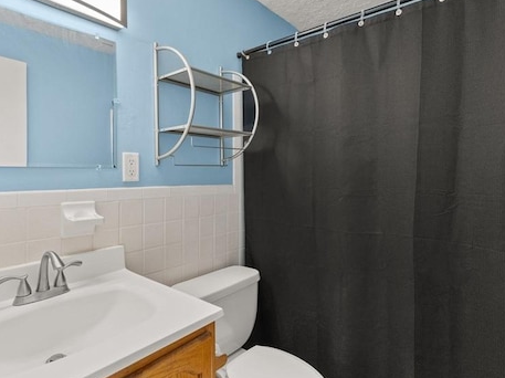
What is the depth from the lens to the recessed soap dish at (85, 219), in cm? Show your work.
Edges: (61, 219), (103, 219)
Actual span parallel to the image plane ≈ 14.4 cm
Span in the image = 103 − 61 = 42 px
Focal length ≈ 300 px
Distance from the camera = focal length × actual span ÷ span in the image = 300 × 14.4 ÷ 42 = 102.9 cm
